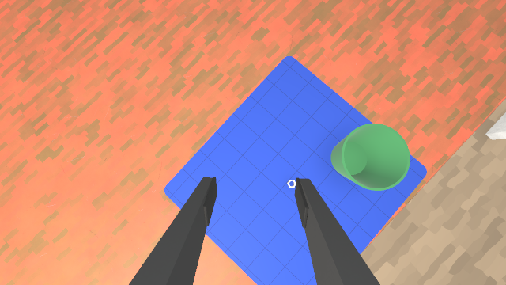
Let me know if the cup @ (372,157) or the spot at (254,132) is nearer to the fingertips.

The spot at (254,132).

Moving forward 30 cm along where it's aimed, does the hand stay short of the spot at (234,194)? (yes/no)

No.

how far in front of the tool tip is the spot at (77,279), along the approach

About 10.1 cm.

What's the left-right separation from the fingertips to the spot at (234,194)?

Left by 3.6 cm.

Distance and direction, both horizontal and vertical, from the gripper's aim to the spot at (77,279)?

Left by 29.5 cm, then down by 26.3 cm.

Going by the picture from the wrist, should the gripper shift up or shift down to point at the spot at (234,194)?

Down.

